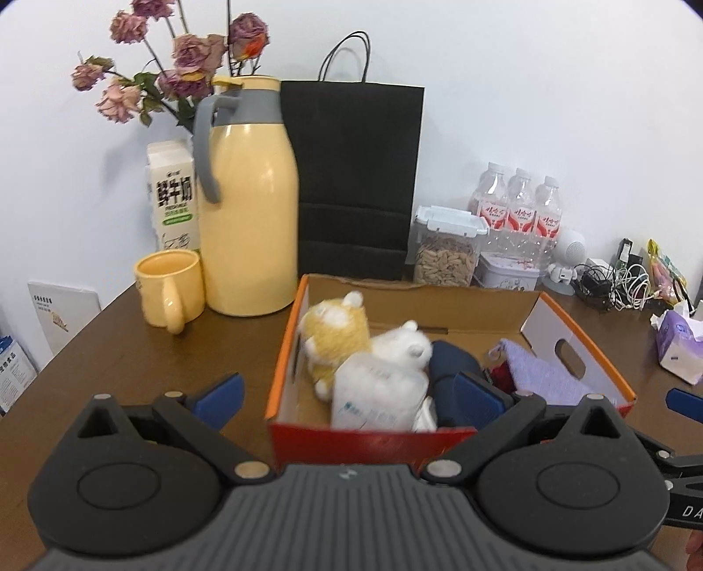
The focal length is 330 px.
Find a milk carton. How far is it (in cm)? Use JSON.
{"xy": [172, 193], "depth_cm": 44.2}
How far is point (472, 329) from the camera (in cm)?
43.5
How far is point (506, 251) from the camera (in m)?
0.578
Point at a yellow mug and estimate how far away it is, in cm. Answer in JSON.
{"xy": [169, 289], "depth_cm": 34.7}
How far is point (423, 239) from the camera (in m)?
0.508
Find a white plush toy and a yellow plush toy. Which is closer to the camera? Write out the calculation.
White plush toy: pixel (404, 345), depth ≈ 30.1 cm
Yellow plush toy: pixel (335, 330), depth ≈ 25.7 cm
Compare the depths: 25.7 < 30.1
Closer to the camera: yellow plush toy
